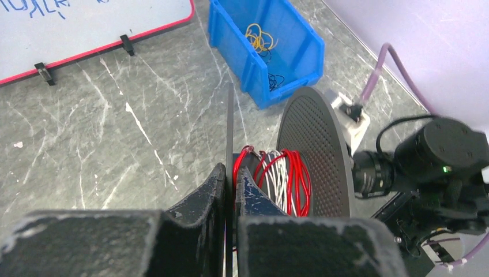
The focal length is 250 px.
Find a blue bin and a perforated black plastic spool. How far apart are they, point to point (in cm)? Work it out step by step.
Blue bin: pixel (296, 62), depth ≈ 55.3 cm
Perforated black plastic spool: pixel (309, 133), depth ≈ 18.6 cm
Offset in the image plane ≈ 18.1 cm
Depth offset = 55.3 - 18.6 = 36.7 cm
Total distance = sqrt(offset in the image plane^2 + depth offset^2) = sqrt(18.1^2 + 36.7^2) = 40.9 cm
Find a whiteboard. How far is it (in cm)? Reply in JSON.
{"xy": [55, 31], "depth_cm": 43.0}
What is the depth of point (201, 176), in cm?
44.3
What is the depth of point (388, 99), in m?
0.608
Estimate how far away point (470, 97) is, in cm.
57.9
